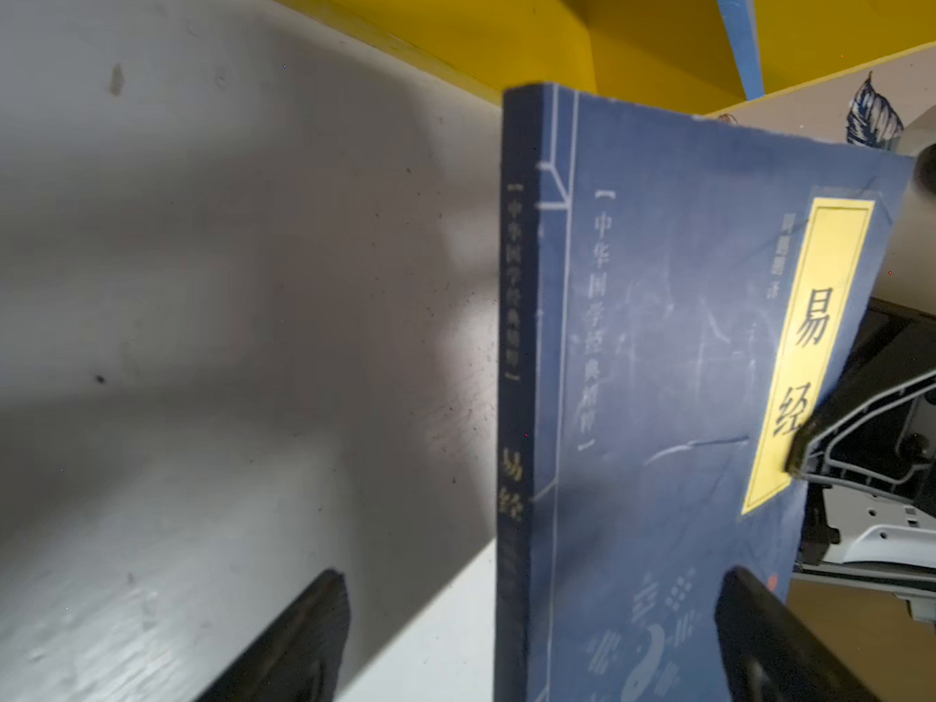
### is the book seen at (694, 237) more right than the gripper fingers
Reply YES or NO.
YES

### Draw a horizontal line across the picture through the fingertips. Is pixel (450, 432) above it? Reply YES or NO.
YES

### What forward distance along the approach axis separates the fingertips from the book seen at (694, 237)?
3.2 centimetres

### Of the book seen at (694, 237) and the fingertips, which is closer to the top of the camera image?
the book seen at (694, 237)

